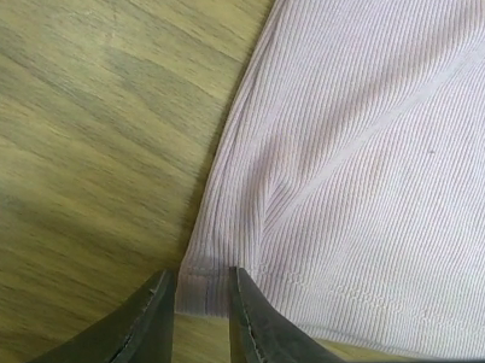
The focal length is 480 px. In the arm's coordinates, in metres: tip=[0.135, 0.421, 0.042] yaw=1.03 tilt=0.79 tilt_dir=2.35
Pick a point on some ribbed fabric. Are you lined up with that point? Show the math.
Ribbed fabric: pixel (403, 189)
Going straight down, the gripper lands at: (194, 274)
Error right in the image: about 0.080 m
Error up in the image: about 0.027 m
Image right, in the arm's axes = (cos(yaw), sin(yaw)) = (cos(1.03), sin(1.03)) = (0.515, 0.857)
Image up, in the arm's axes = (-sin(yaw), cos(yaw)) = (-0.857, 0.515)
Move = error right * image right + error up * image up = 0.080 * (0.515, 0.857) + 0.027 * (-0.857, 0.515) = (0.018, 0.082) m
Target = tip + move = (0.135, 0.421) + (0.018, 0.082) = (0.153, 0.503) m
Length of the move = sqrt(0.018^2 + 0.082^2) = 0.084 m
Lined up (within 0.02 m)? 0.084 >= 0.02, so no
